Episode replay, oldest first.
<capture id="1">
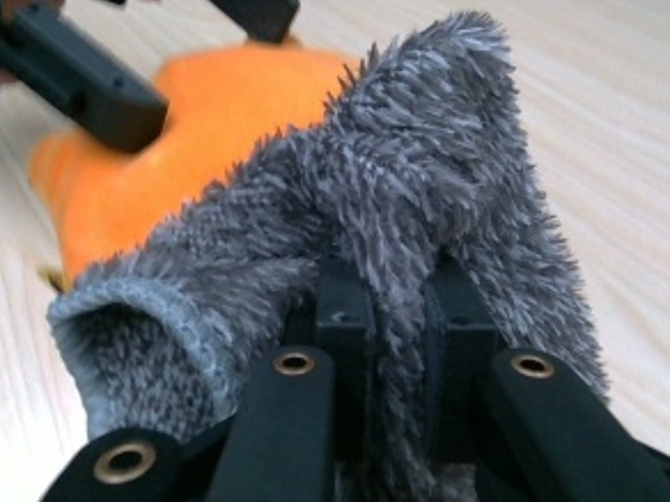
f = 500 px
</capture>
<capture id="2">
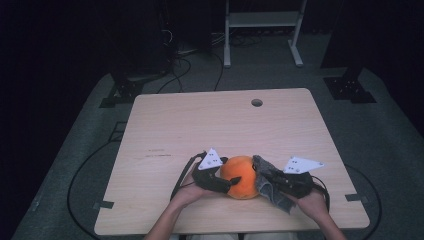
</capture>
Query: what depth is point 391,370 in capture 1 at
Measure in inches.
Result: 3.2
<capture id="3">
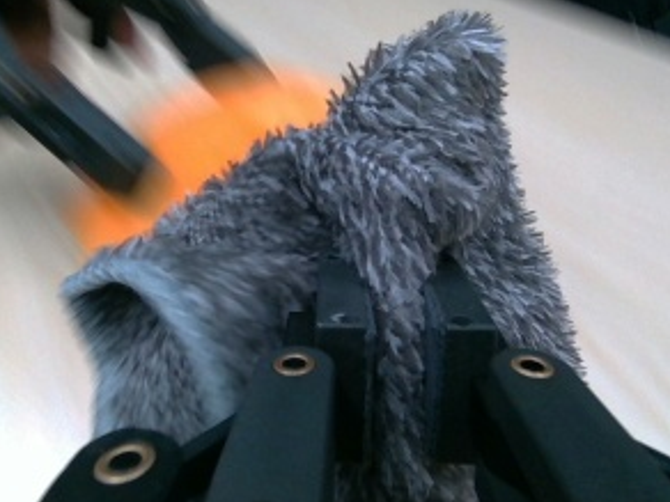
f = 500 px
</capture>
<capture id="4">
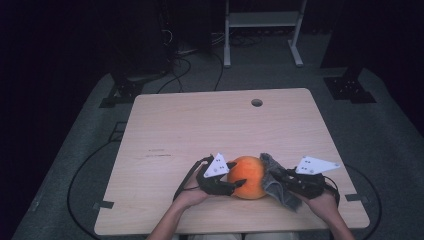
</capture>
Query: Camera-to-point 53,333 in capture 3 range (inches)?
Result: 7.8
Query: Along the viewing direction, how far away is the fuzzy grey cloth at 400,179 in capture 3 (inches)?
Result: 3.5
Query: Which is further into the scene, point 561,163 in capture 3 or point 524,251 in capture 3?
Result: point 561,163 in capture 3
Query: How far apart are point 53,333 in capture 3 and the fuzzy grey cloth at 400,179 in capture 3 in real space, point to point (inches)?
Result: 6.8
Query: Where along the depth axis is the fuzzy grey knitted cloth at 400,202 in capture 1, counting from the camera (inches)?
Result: 3.4
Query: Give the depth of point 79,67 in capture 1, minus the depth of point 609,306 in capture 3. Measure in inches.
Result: -3.9
